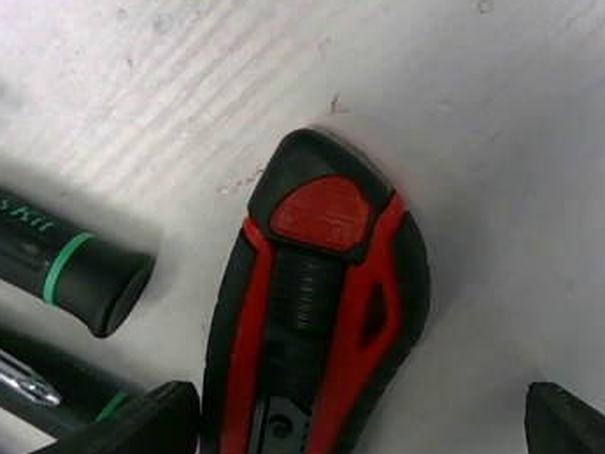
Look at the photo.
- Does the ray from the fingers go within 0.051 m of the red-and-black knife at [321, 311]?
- yes
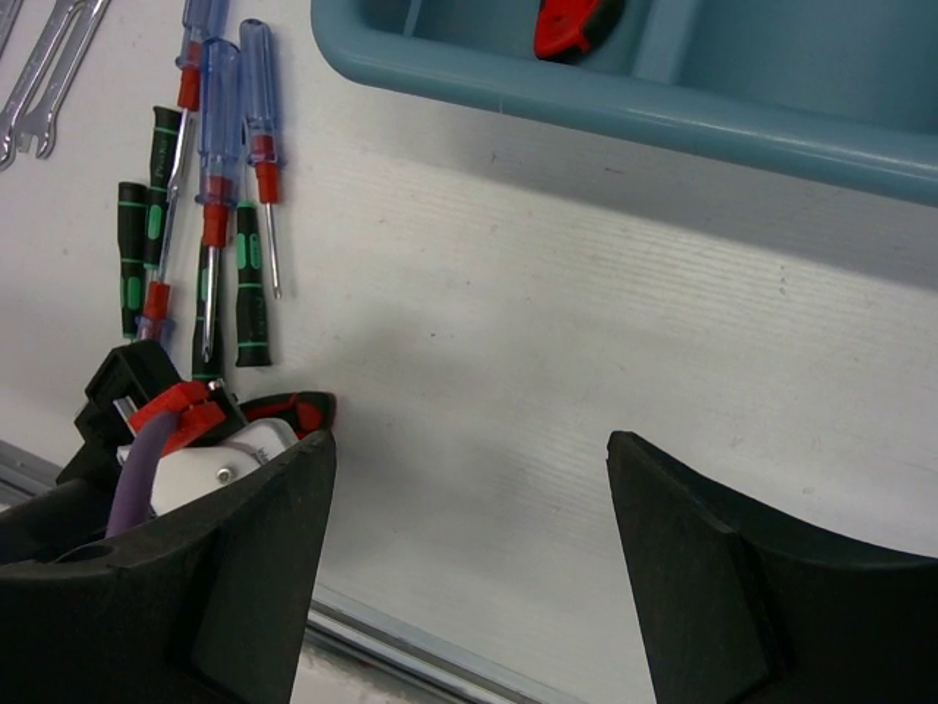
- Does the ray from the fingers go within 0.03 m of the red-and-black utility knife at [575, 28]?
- no
